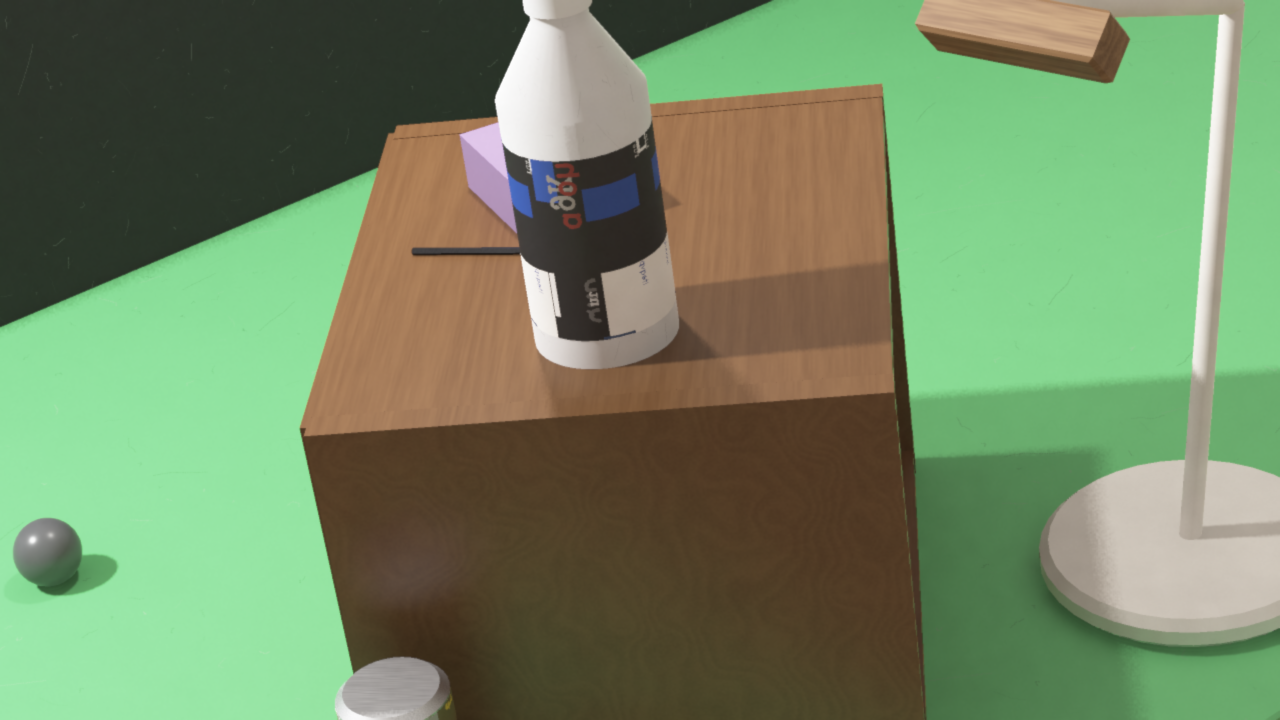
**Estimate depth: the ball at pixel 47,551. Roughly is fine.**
5ft.

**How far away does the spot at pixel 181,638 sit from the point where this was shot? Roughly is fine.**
5ft.

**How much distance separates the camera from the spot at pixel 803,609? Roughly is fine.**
4ft.

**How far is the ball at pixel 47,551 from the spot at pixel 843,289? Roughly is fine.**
2ft.

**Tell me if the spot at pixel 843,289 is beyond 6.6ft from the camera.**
No.

